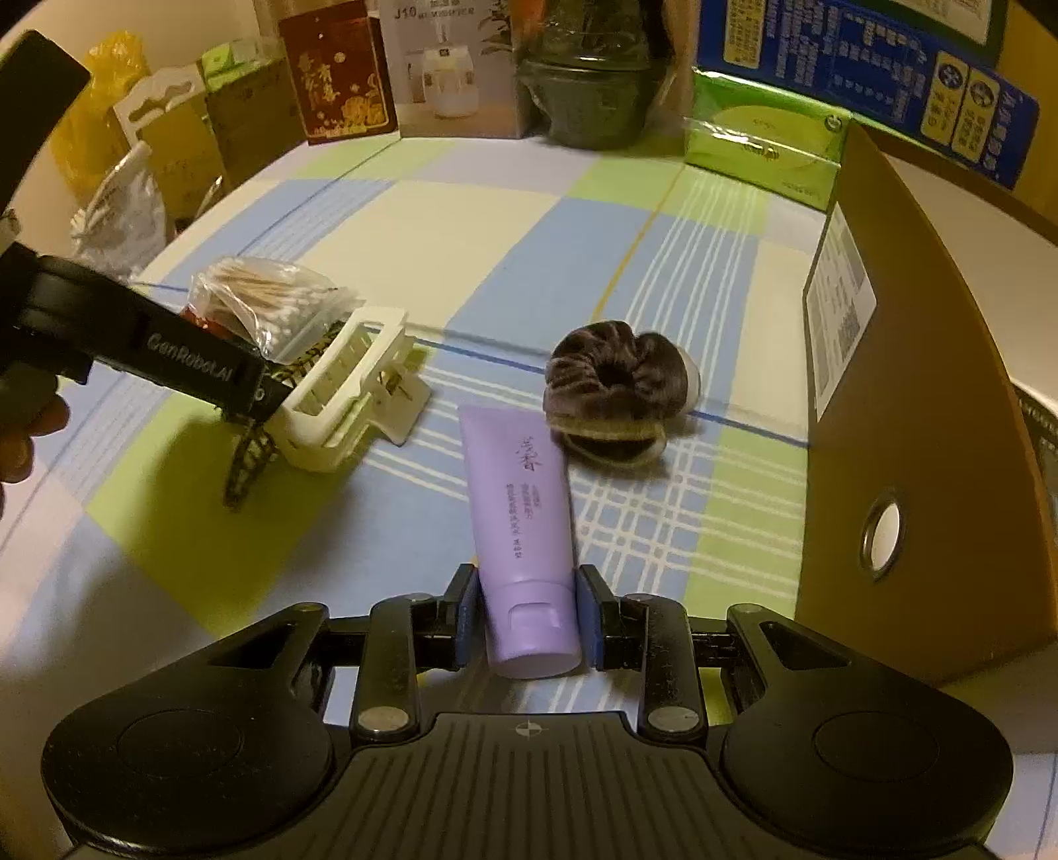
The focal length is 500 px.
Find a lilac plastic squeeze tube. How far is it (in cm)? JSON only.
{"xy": [520, 523], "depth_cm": 13.9}
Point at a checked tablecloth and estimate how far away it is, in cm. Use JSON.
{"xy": [463, 219], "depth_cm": 31.2}
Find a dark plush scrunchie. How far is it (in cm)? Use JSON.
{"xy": [615, 378], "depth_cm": 18.4}
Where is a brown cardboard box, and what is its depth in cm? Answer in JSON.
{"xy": [926, 430], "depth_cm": 9.1}
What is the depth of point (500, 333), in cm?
24.3
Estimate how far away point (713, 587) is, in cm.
16.4
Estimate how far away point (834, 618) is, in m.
0.120
